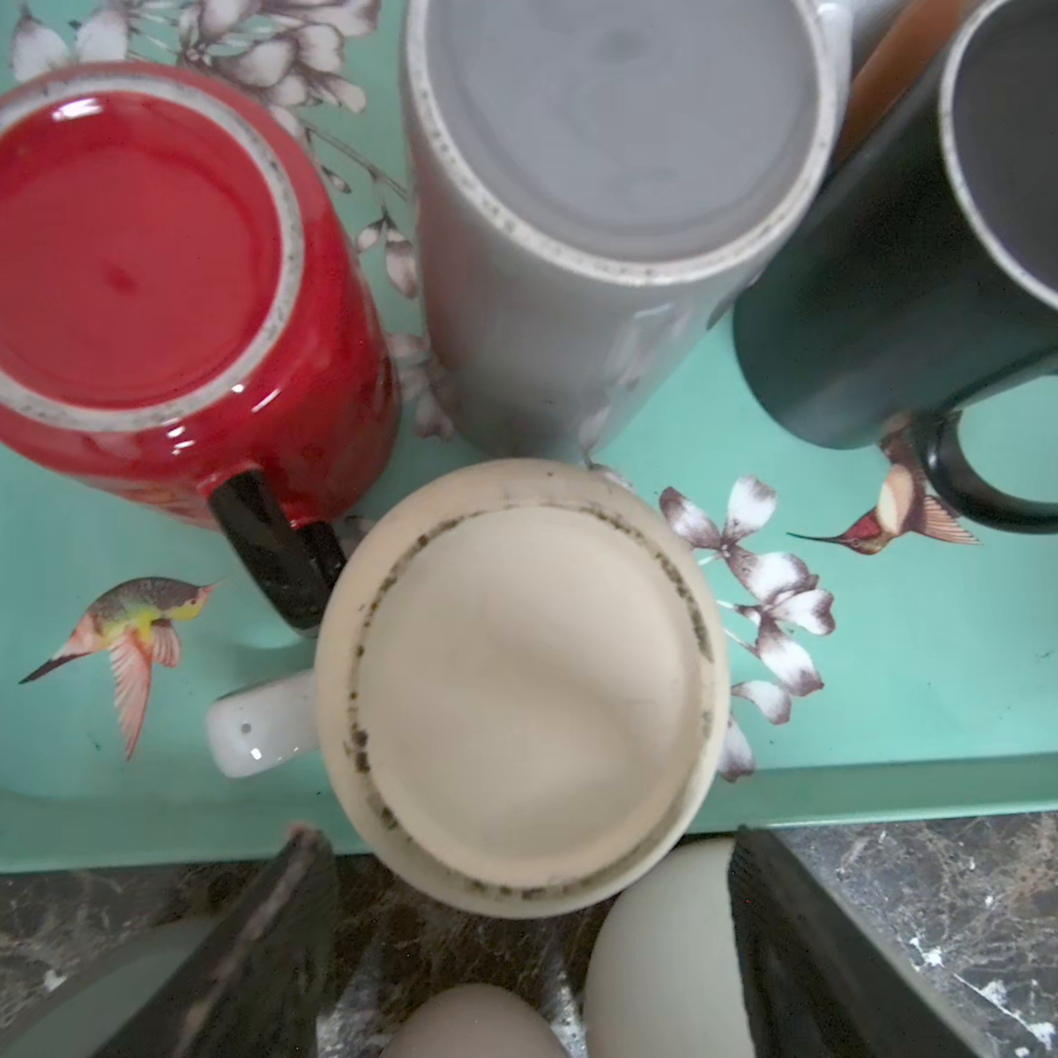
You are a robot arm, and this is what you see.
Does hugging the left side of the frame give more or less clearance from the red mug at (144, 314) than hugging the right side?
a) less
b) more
a)

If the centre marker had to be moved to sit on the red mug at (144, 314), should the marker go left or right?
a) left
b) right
a)

